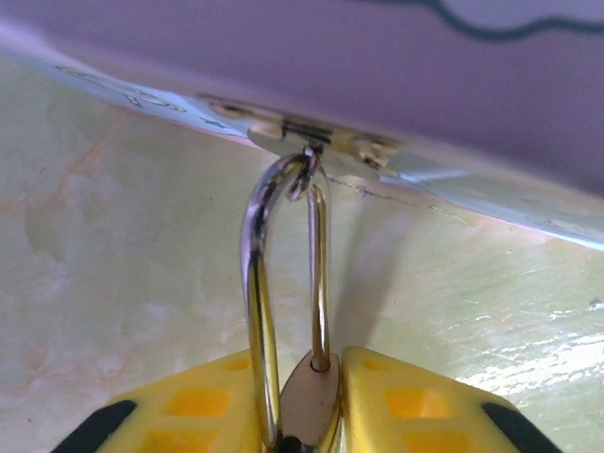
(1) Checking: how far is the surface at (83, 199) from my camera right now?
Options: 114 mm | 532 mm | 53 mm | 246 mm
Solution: 114 mm
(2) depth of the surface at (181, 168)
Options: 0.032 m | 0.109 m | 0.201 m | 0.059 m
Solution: 0.109 m
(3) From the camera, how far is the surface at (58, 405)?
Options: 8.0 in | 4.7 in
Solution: 4.7 in
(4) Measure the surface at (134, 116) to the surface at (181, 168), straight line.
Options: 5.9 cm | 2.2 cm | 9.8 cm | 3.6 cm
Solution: 2.2 cm
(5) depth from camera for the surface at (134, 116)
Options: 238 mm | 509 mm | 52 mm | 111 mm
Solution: 111 mm
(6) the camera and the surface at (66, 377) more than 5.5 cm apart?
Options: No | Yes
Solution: Yes
